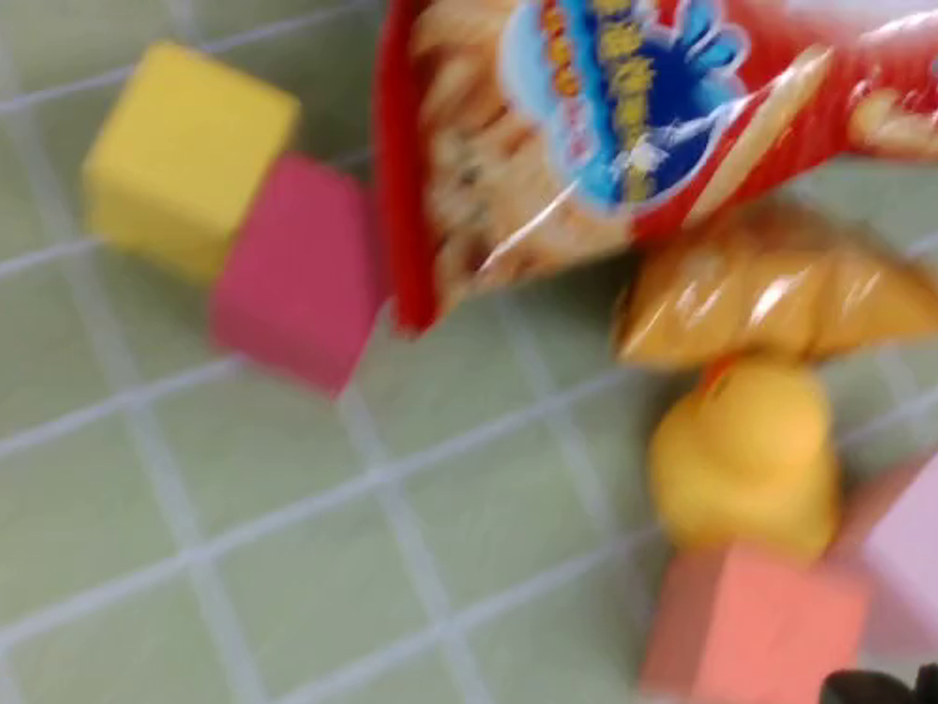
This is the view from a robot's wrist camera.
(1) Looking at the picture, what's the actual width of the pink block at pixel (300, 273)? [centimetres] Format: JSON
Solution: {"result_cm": 3.5}
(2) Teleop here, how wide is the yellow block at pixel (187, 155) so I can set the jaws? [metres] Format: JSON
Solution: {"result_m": 0.035}
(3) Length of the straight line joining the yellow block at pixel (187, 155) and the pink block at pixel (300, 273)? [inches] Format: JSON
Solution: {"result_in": 1.5}
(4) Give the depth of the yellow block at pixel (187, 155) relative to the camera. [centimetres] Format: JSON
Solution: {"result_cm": 25.7}
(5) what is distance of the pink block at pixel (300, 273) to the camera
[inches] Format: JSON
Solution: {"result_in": 10.1}
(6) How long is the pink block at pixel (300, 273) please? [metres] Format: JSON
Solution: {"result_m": 0.049}
